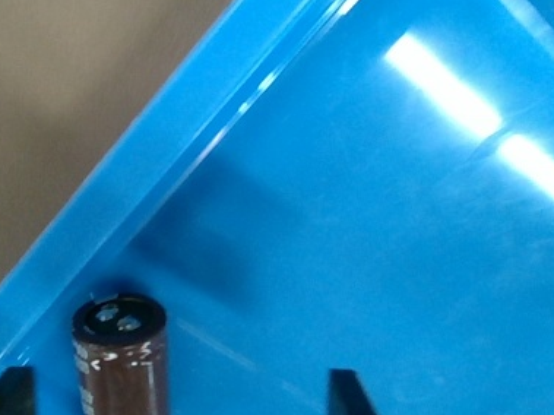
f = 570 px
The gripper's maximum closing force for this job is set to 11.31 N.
The tray near x=446, y=215, left of the hand or right of it? right
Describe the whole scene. A glossy blue tray fills most of the view, with bright light reflecting off its surface at the upper right. A dark brown cylindrical capacitor stands near the tray's wall at the lower left, and two dark gripper tips show along the bottom edge. Outside the tray, at the upper left, is a plain brownish surface.
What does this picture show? It shows a brown cylindrical capacitor with a black top inside a shiny blue tray, with dark gripper tips at the bottom edge.
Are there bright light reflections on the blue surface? Yes, bright white reflections show on the blue surface.
How much more must the gripper move forward for its fingers to be level with the tray near x=446, y=215? 18 millimeters
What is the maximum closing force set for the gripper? The maximum closing force is set to 11.31 N.
Looking at the image, is the dark brown electrolytic capacitor near x=122, y=396 situated on the gripper's left or right? left
